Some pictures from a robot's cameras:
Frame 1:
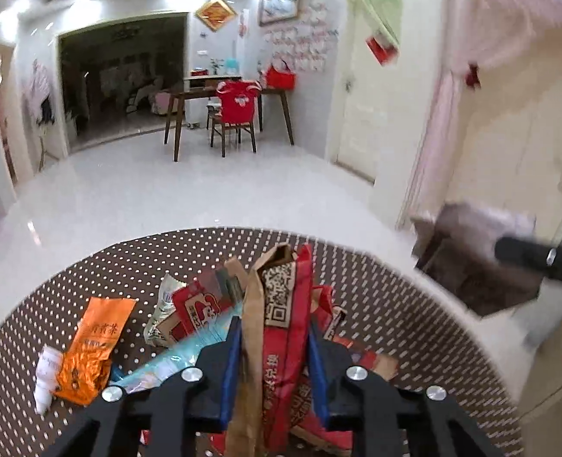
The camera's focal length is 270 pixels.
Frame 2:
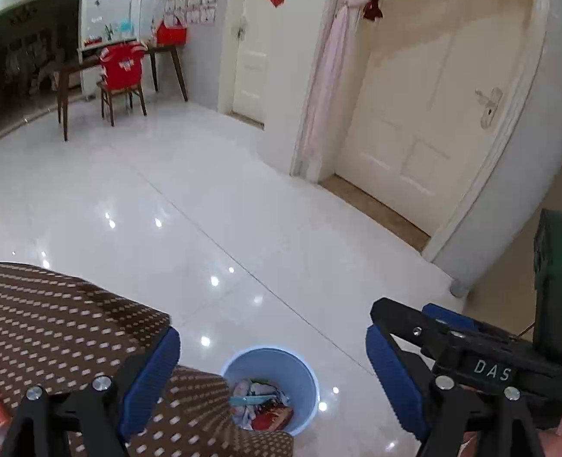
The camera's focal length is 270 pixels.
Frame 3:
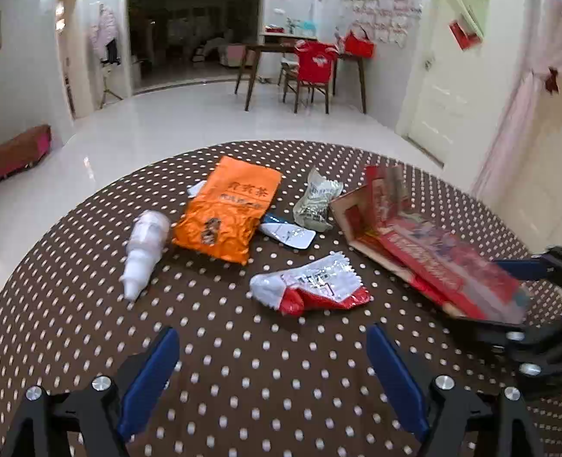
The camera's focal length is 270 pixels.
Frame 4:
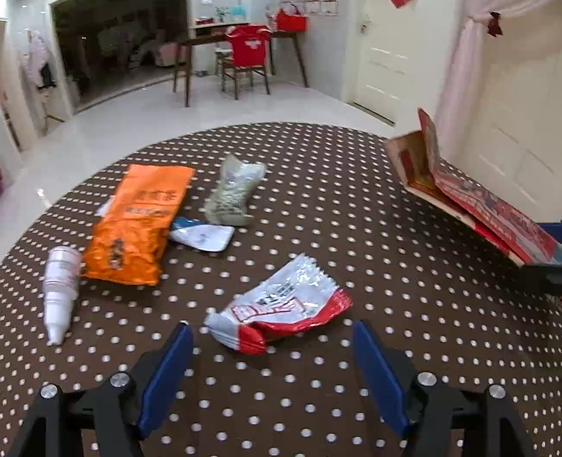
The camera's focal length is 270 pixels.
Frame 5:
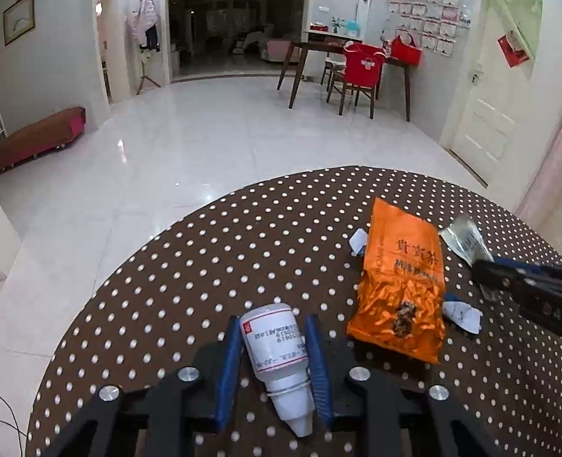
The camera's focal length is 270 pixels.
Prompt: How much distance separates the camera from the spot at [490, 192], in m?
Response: 1.47

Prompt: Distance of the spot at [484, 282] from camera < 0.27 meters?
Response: Yes

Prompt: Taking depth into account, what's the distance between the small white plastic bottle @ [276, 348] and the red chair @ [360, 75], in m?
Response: 2.82

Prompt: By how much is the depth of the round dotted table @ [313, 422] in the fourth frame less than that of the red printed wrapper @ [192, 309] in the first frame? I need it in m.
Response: 0.08

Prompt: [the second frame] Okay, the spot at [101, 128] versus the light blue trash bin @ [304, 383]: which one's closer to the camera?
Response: light blue trash bin @ [304, 383]

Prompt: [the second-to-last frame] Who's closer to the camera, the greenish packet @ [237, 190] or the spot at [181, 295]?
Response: spot at [181, 295]

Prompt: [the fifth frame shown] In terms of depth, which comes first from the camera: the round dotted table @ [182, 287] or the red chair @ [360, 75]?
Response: round dotted table

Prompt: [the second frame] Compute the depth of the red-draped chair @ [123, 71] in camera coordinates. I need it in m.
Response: 1.87

